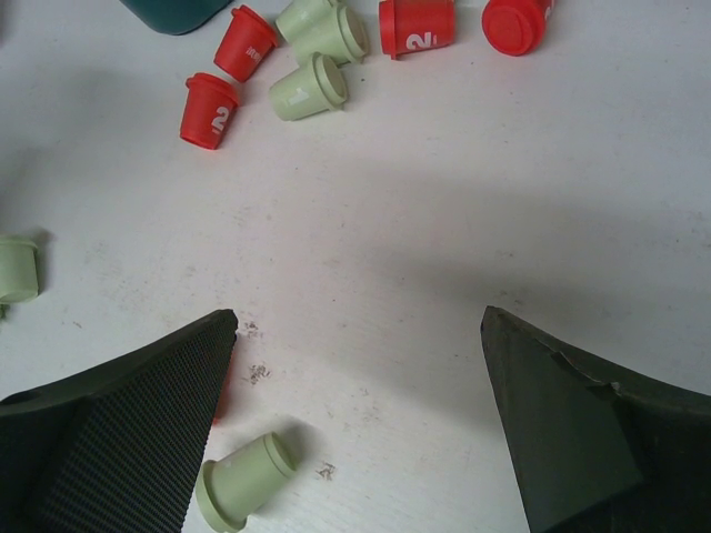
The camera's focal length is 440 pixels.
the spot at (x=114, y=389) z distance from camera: 8 cm
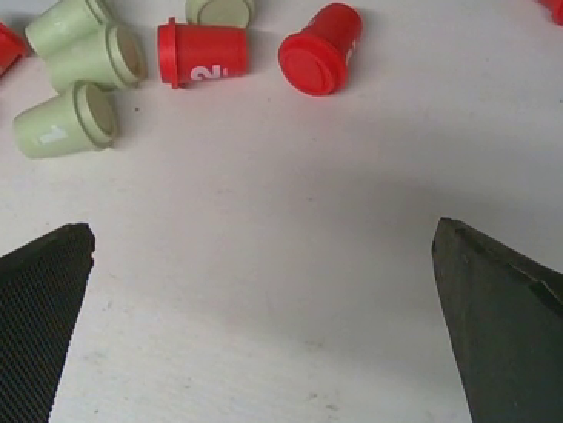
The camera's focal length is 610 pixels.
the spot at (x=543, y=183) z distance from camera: 28 cm
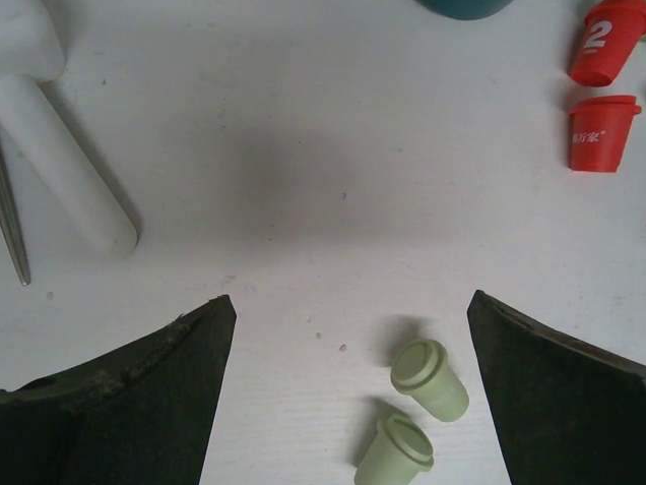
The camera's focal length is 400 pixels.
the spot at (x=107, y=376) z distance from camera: 8 cm
